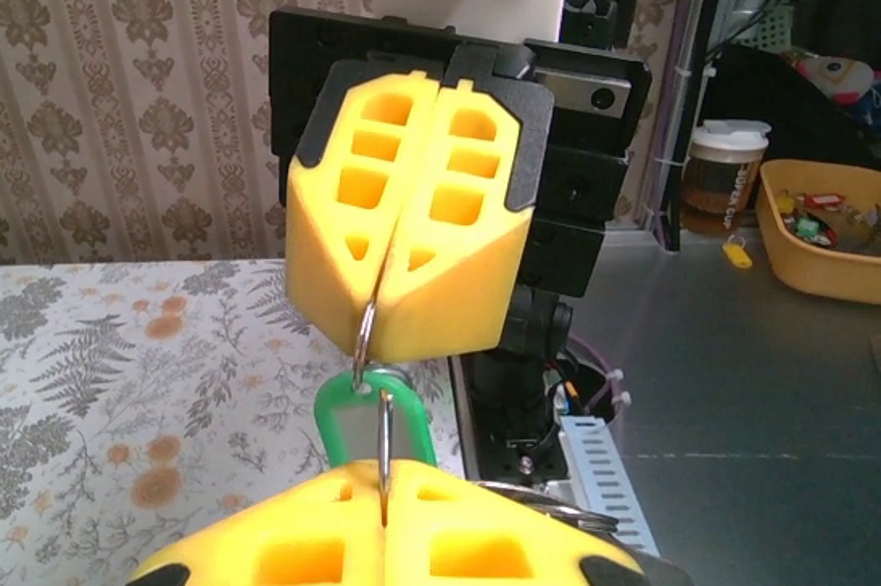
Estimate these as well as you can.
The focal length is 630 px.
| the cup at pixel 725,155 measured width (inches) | 3.3 |
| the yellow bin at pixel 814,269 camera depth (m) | 0.672 |
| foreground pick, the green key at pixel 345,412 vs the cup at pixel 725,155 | green key |
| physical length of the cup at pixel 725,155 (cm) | 14.5 |
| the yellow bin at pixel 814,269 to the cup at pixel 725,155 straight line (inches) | 6.6 |
